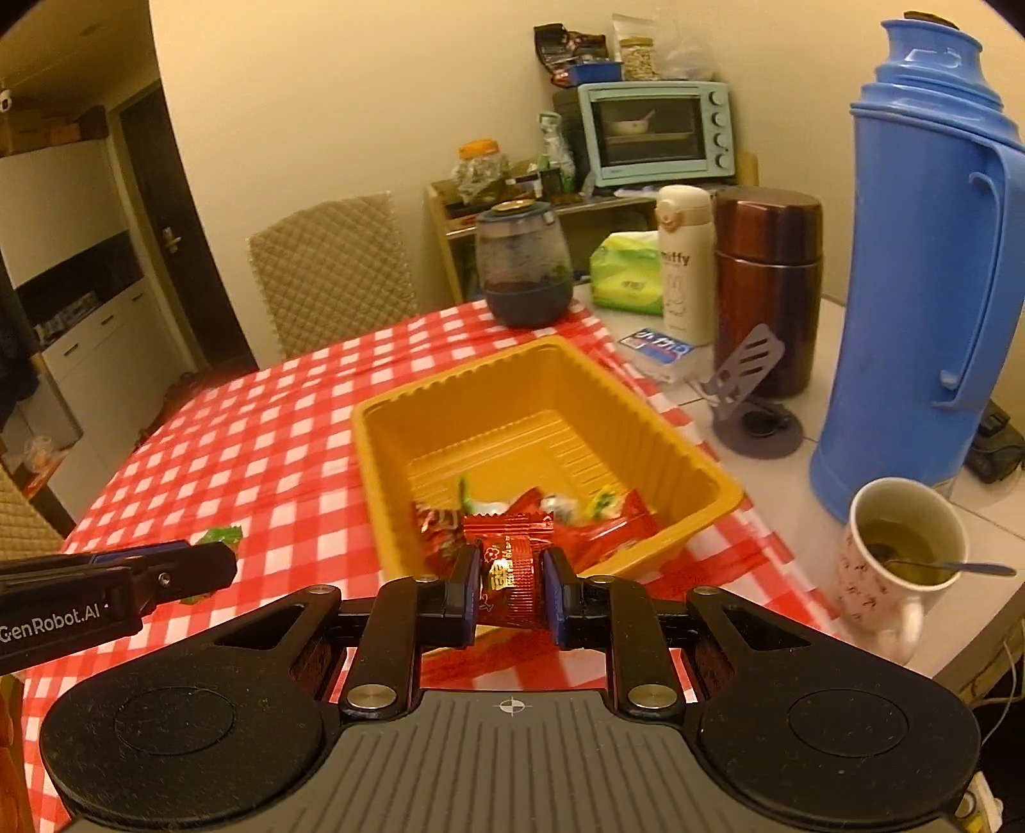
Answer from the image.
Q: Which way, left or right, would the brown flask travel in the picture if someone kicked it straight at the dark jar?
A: Left
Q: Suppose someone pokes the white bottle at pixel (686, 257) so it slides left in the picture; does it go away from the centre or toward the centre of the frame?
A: Toward the centre
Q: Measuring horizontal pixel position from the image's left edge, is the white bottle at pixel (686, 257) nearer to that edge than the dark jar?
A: No
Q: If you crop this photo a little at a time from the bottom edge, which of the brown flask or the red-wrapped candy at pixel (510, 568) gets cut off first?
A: The red-wrapped candy
